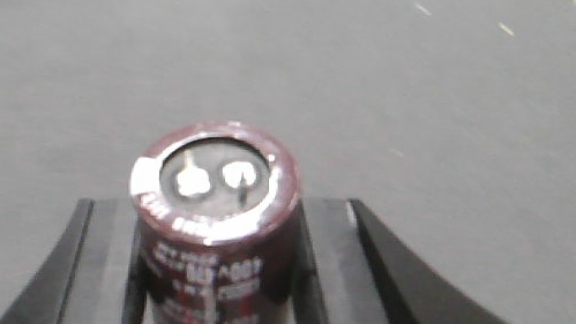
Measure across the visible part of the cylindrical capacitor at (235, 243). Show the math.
Real span ~ 2.8 cm
Endpoints: (143, 259), (299, 232)
Span in the image = sqrt((299 - 143)**2 + (259 - 232)**2) = 158 px
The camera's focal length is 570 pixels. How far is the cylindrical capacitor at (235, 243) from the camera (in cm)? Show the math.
Depth = focal length * real span / span in the image = 570 * 2.8 / 158 = 10.1 cm
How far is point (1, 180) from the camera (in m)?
0.51
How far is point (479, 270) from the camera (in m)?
0.46
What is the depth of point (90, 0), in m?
0.73
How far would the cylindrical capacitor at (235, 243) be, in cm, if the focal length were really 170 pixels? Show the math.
Depth = focal length * real span / span in the image = 170 * 2.8 / 158 = 3.0 cm
